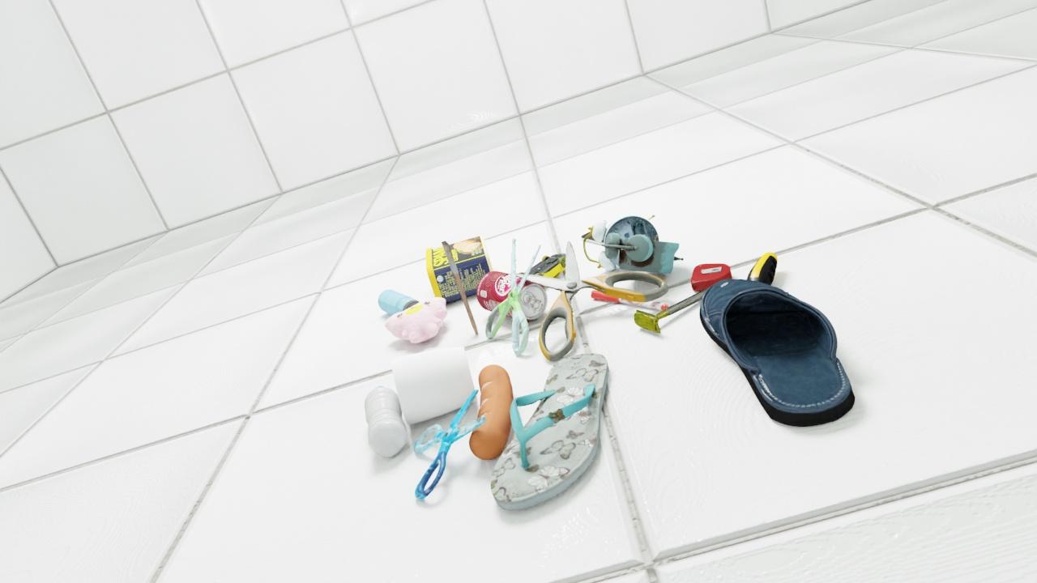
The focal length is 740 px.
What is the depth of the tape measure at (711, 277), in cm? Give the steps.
Edges: (690, 283), (729, 266)
Real span parallel to the image plane: about 5.7 cm
Apparent span = sqrt((729 - 690)^2 + (283 - 266)^2) = 43 px
Distance = focal length * real span / apparent span = 740 * 5.7 / 43 = 98.1 cm
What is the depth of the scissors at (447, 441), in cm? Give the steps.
Edges: (483, 416), (418, 499)
Real span parallel to the image plane: about 11.2 cm
Apparent span = sqrt((483 - 418)^2 + (499 - 416)^2) = 105 px
Distance = focal length * real span / apparent span = 740 * 11.2 / 105 = 78.9 cm
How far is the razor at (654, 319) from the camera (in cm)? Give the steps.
Edges: (633, 315), (704, 294)
Real span parallel to the image plane: about 9.4 cm
Apparent span = sqrt((704 - 633)^2 + (315 - 294)^2) = 74 px
Distance = focal length * real span / apparent span = 740 * 9.4 / 74 = 94.0 cm
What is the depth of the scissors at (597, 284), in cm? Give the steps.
Edges: (542, 353), (663, 278)
Real span parallel to the image plane: about 19.2 cm
Apparent span = sqrt((663 - 542)^2 + (353 - 278)^2) = 142 px
Distance = focal length * real span / apparent span = 740 * 19.2 / 142 = 100.1 cm
